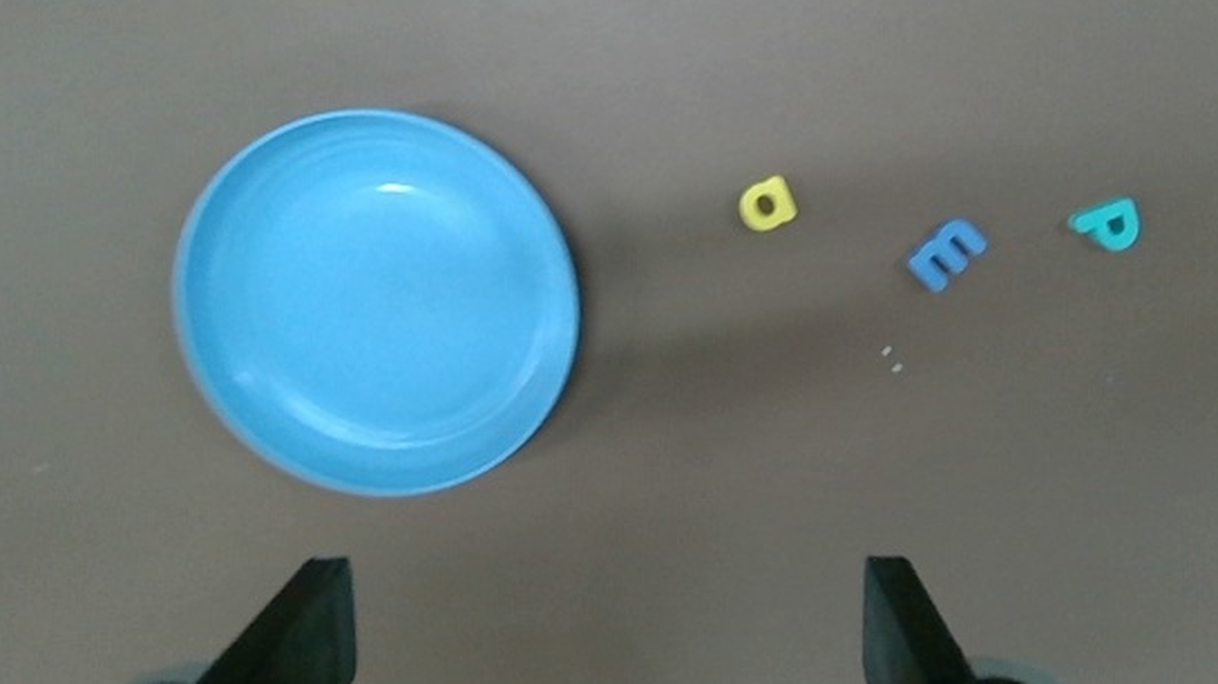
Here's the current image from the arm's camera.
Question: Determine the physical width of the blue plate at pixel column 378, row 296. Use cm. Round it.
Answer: 20 cm.

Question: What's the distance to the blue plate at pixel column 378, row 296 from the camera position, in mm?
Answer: 445 mm.

